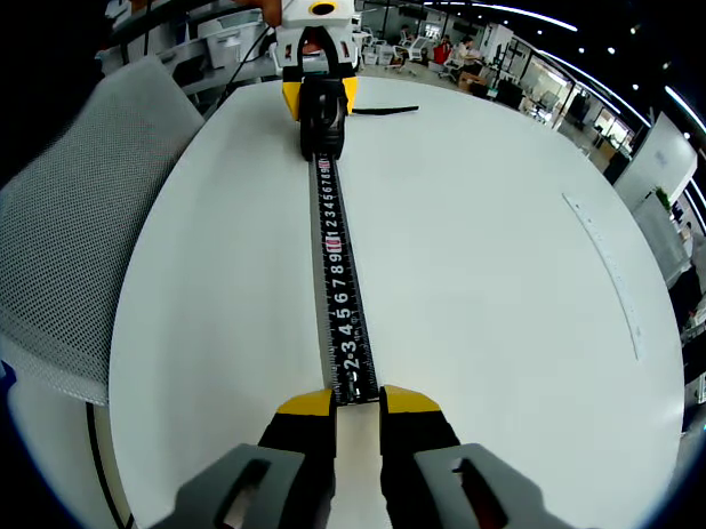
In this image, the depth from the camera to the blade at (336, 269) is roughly six inches.
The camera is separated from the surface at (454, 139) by twelve inches.
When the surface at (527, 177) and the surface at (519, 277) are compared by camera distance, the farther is the surface at (527, 177).
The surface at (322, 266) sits six inches from the camera.
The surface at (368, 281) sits seven inches from the camera.
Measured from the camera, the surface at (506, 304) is six inches away.
